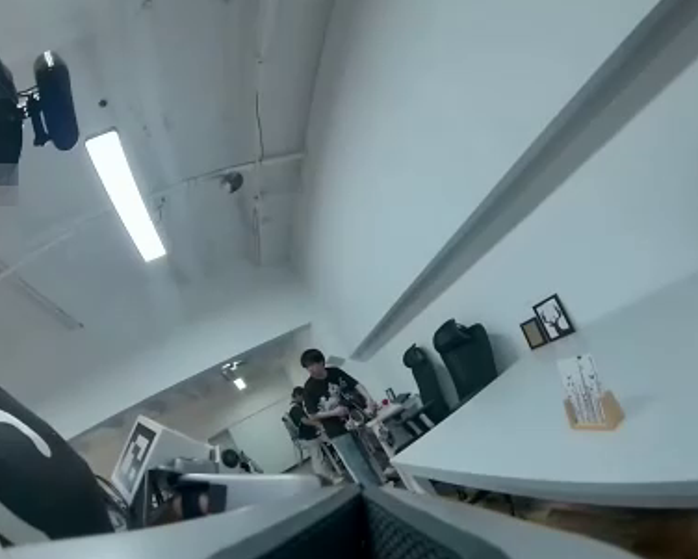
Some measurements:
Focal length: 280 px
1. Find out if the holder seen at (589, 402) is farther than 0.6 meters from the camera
No
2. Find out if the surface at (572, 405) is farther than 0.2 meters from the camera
Yes
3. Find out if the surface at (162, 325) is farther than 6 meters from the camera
No
